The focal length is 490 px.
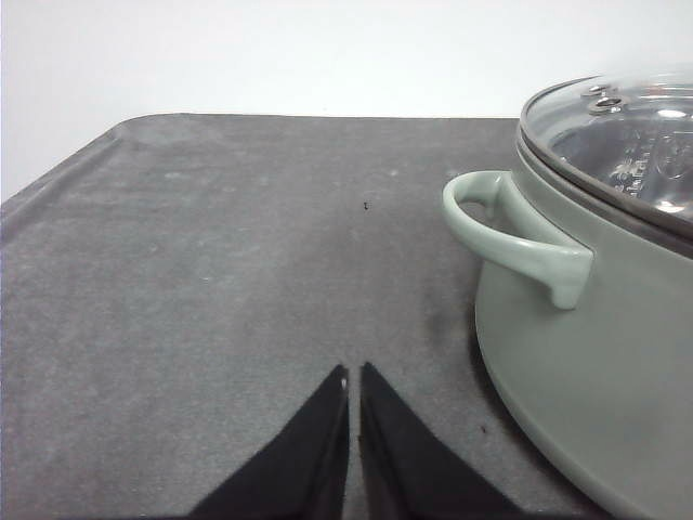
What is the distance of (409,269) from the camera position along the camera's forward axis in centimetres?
38.6

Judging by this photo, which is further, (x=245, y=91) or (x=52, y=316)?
(x=245, y=91)

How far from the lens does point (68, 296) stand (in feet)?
1.167

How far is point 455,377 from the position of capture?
288mm

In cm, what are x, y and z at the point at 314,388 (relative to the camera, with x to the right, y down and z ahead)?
(-2.6, 7.4, 28.2)

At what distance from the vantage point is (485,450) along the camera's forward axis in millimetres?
247

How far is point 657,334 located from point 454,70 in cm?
60.3

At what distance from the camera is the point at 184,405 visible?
0.272 m

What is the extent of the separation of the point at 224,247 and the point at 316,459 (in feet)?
1.153

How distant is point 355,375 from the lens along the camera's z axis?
119 millimetres

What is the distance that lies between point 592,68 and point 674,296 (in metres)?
0.637

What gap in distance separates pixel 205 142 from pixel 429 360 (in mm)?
463

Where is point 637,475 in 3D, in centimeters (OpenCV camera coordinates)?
(9.8, 7.6, 17.4)

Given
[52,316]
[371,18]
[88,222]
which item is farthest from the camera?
[371,18]

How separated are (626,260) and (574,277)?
0.018 metres

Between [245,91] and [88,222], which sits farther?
[245,91]

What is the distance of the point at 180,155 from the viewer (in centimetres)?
59.5

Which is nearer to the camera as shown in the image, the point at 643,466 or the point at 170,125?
the point at 643,466

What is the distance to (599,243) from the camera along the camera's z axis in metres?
0.163

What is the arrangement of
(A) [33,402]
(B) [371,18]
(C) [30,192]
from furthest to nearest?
(B) [371,18] → (C) [30,192] → (A) [33,402]

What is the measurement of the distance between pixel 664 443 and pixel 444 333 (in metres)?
0.166

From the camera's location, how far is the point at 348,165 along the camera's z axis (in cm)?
57.1

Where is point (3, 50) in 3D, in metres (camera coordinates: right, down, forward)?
(-0.499, -0.292, 0.685)
